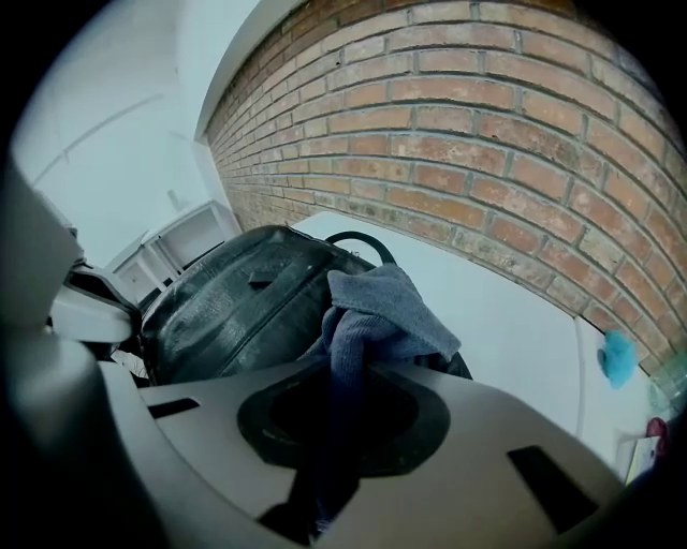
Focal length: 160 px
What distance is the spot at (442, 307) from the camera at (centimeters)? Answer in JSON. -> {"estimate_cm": 25.0}
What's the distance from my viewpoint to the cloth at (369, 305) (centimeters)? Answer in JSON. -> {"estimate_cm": 10.8}
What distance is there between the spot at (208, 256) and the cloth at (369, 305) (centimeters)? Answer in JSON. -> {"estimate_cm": 21.5}
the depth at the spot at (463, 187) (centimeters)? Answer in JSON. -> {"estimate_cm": 25.0}
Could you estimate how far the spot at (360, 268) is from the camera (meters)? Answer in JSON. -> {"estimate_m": 0.160}
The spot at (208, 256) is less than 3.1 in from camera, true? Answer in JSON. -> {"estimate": false}
